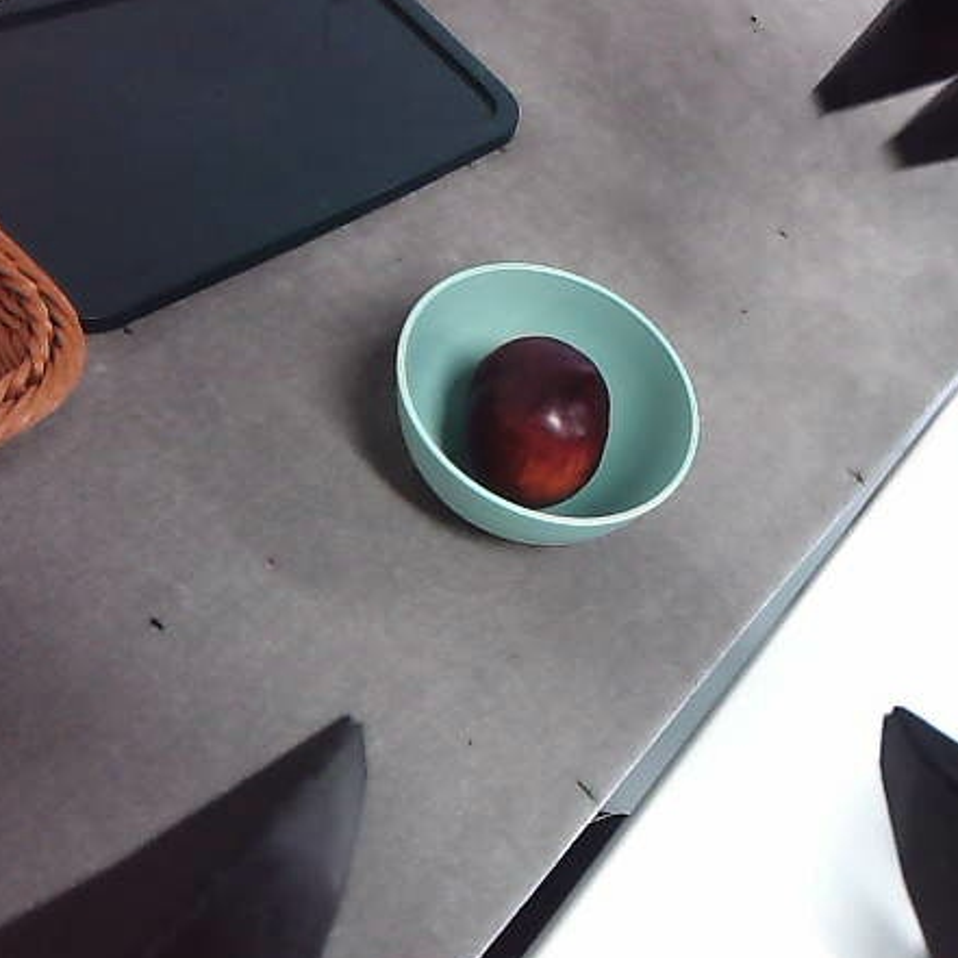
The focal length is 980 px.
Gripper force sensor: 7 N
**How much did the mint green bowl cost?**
Can't tell from the photo.

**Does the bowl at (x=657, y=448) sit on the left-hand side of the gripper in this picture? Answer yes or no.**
no

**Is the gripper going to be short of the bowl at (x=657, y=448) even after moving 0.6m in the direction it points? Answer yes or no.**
no

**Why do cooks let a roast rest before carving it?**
So it keeps its juices.

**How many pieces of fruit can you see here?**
There is one piece of fruit.

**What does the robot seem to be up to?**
Probably handling a bowl or its fruit.

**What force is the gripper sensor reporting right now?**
7 N

